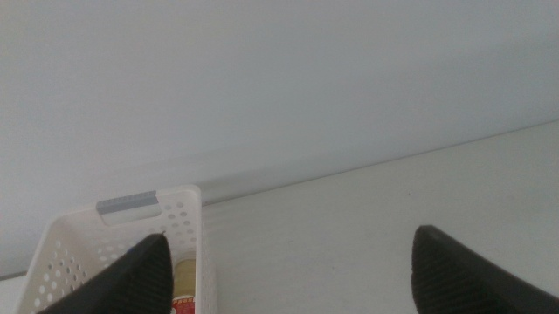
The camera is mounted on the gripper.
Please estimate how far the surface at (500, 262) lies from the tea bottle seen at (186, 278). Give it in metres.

That's roughly 0.404 metres.

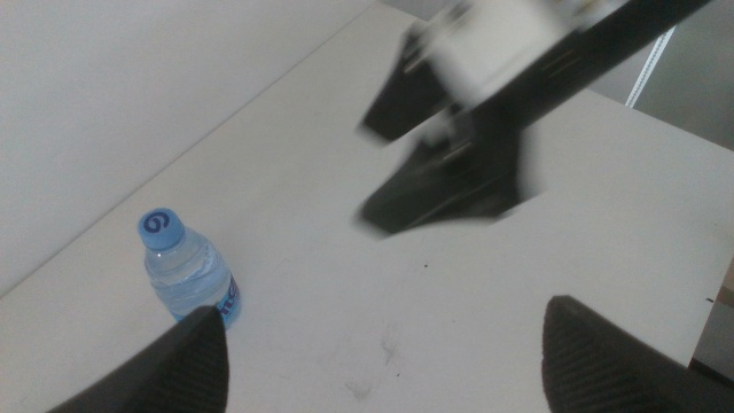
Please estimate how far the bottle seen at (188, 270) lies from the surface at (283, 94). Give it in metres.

That's roughly 0.370 metres.

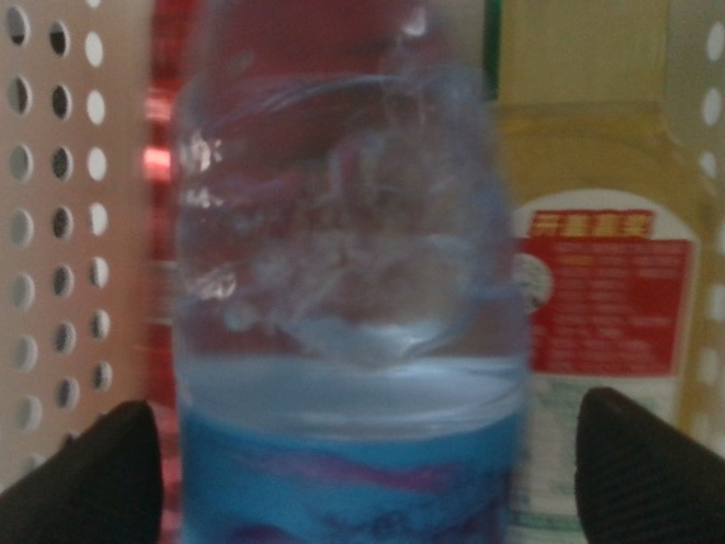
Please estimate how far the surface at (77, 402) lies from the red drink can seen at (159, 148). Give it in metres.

That's roughly 0.083 metres.

